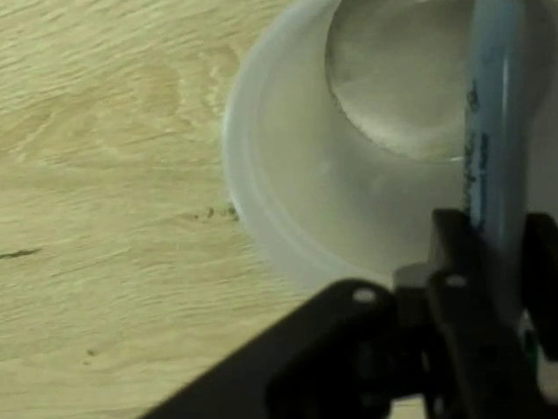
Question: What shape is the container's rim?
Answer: Round.

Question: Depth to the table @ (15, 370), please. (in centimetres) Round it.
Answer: roughly 40 cm

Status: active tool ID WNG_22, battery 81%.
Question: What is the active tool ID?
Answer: WNG_22

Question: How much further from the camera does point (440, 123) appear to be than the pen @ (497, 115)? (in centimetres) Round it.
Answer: roughly 10 cm

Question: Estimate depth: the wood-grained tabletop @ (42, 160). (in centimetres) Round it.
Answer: roughly 30 cm

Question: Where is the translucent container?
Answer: It is on the wood-grained surface, next to the gripper.

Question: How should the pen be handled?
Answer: Grip it firmly but gently.

